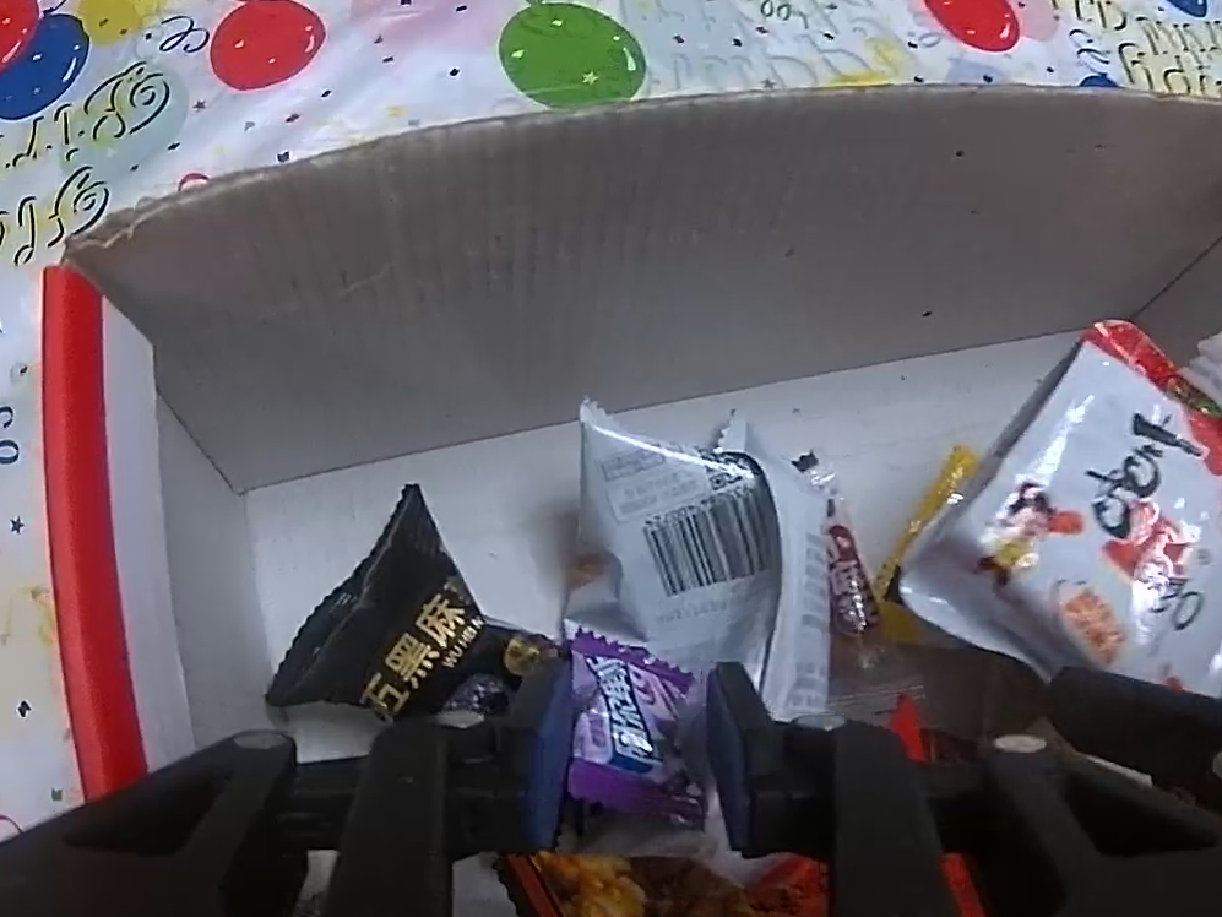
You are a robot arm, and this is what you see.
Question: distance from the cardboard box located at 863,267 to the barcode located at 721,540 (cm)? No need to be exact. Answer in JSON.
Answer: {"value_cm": 7}

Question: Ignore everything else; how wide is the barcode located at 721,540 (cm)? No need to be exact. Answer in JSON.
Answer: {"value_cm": 2}

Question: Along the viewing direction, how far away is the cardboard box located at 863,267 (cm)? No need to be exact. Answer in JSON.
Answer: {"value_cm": 20}

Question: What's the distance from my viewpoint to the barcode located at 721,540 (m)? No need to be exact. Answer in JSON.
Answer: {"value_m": 0.19}

